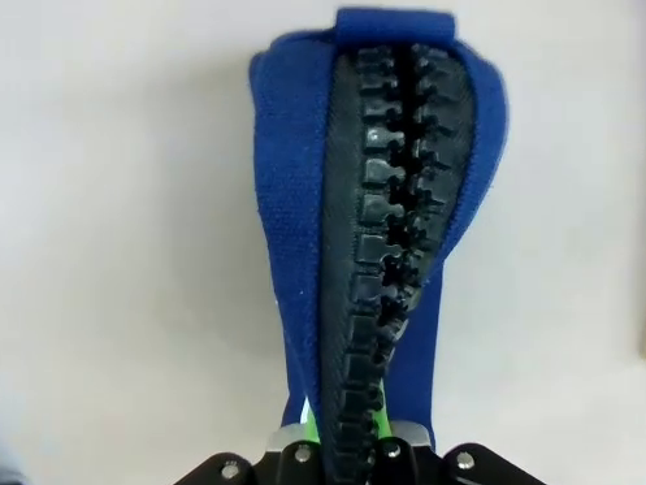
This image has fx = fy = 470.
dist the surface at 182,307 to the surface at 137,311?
3 centimeters

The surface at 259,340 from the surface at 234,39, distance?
16 centimeters

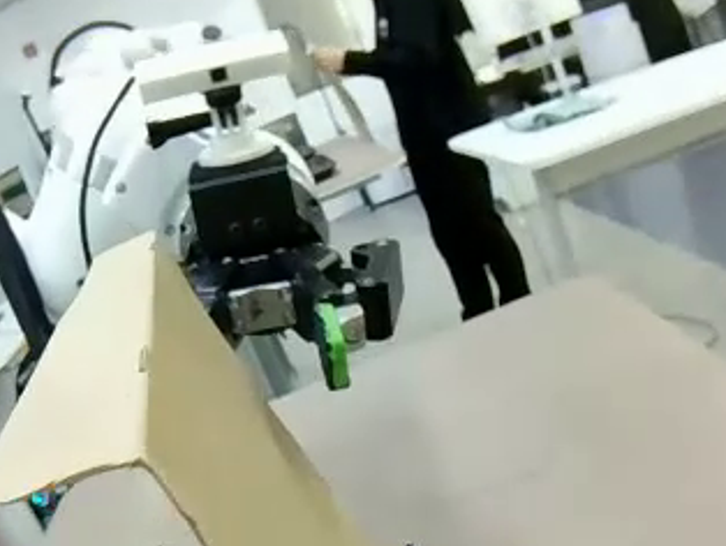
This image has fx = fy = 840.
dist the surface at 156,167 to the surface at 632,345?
42 centimeters

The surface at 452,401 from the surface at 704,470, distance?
27 centimeters

